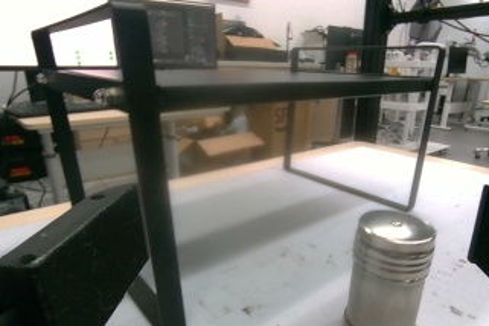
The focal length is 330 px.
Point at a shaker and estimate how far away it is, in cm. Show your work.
Pixel: (389, 282)
Edges: (351, 278), (421, 294)
Size in pixels = sqrt((421 - 351)^2 + (294 - 278)^2) = 72 px
True size ≈ 3.7 cm
Distance from the camera = focal length * true size / size in pixels = 330 * 3.7 / 72 = 17.0 cm
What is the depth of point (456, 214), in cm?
38.5
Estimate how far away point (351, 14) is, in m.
3.605
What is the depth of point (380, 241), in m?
0.166
